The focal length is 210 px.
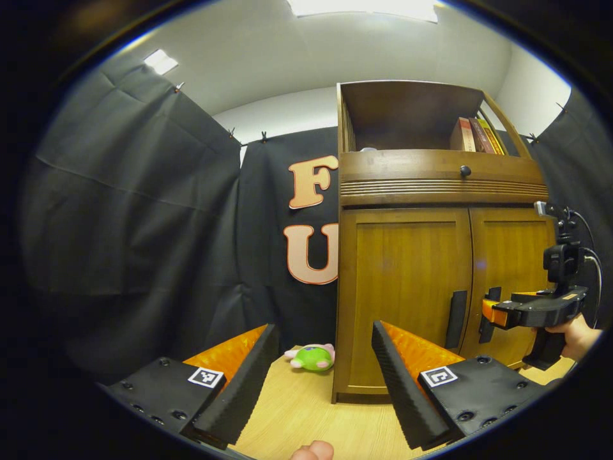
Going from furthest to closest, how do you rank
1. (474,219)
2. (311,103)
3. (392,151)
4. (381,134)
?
1. (311,103)
2. (381,134)
3. (392,151)
4. (474,219)

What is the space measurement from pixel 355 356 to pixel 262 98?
300.2 centimetres

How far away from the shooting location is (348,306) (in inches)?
15.51

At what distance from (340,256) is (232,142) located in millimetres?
1109

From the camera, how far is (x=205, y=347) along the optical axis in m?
0.695

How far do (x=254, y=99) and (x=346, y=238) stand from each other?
277.4 cm

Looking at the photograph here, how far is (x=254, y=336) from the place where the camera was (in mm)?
123

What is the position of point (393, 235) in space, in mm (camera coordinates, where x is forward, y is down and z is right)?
(387, 12, 176)

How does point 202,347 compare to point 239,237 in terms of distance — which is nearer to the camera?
point 202,347

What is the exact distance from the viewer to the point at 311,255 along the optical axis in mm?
986

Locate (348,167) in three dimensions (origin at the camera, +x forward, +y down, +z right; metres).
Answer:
(0.446, -0.166, 0.097)

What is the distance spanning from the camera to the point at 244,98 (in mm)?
2120

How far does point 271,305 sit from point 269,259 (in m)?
0.291

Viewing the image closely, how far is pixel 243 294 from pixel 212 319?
0.786ft

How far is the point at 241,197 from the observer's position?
111.9 cm

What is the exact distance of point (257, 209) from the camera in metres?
1.124

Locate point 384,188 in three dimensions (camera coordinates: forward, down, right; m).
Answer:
(0.402, -0.102, 0.165)

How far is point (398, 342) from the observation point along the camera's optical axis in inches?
4.05

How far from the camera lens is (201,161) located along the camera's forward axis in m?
0.825

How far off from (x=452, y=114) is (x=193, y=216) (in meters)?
1.210

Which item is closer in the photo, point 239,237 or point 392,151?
point 392,151

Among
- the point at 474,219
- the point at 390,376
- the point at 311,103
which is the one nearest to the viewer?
the point at 390,376

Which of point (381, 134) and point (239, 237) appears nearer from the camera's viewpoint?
point (381, 134)
